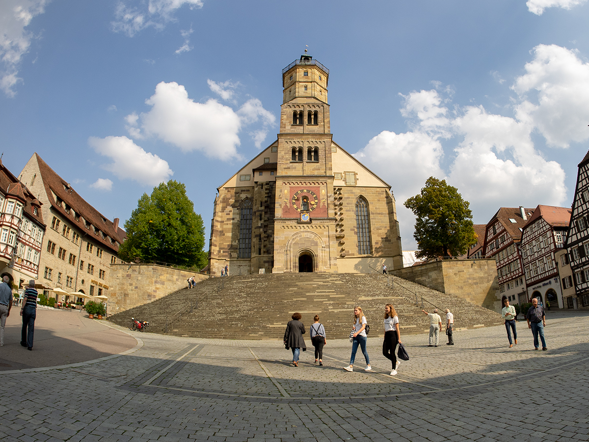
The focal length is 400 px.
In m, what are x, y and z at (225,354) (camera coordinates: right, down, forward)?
(-2.22, 4.32, 13.30)

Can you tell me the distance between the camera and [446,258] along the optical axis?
34877 mm

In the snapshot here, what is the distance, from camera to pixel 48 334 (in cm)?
1366

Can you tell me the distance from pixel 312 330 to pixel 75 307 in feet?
106

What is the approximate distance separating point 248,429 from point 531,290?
160 ft

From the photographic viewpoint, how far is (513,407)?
5.37 meters

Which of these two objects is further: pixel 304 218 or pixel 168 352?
pixel 304 218

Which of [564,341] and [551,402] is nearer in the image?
[551,402]

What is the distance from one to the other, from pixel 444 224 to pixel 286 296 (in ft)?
58.6

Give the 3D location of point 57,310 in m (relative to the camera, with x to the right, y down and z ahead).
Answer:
(-16.18, 6.11, 29.15)

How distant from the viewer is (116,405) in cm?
605

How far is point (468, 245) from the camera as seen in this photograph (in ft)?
121

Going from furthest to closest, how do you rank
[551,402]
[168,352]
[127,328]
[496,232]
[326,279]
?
[496,232]
[326,279]
[127,328]
[168,352]
[551,402]

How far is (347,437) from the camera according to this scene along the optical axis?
4.65 metres

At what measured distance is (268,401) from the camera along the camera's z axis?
6.48 meters

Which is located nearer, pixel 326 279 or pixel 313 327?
pixel 313 327

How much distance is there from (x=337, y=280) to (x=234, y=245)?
15.2 meters

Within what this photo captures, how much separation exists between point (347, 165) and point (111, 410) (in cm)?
4189

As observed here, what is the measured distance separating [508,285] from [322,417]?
5212 cm

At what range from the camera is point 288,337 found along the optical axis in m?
10.7

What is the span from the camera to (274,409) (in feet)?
19.5

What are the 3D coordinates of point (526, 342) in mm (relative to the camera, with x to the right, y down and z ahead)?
(7906, 4135, 13190)

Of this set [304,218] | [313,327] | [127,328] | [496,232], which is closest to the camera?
[313,327]
